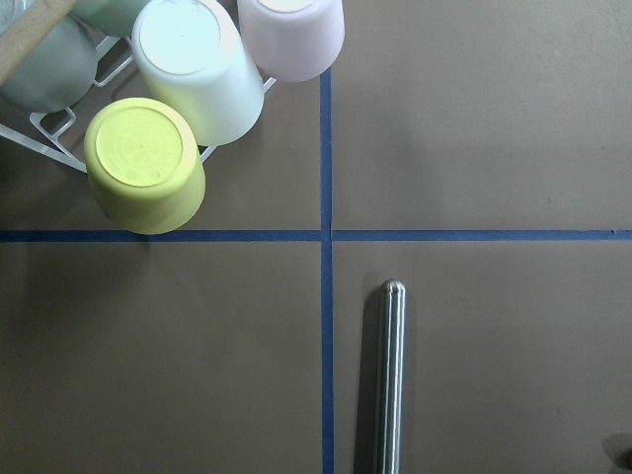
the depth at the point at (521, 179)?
0.419 m
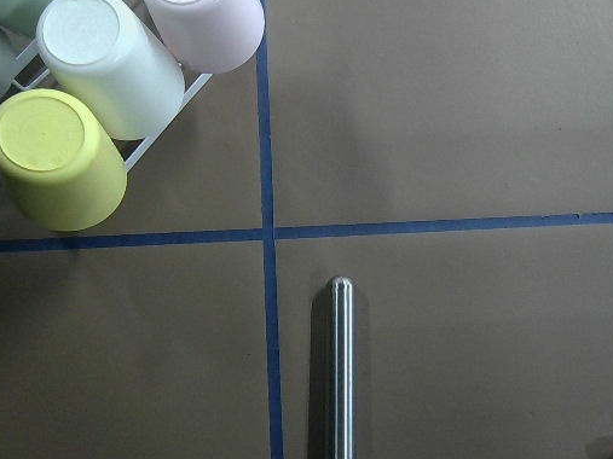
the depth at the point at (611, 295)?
0.460 m
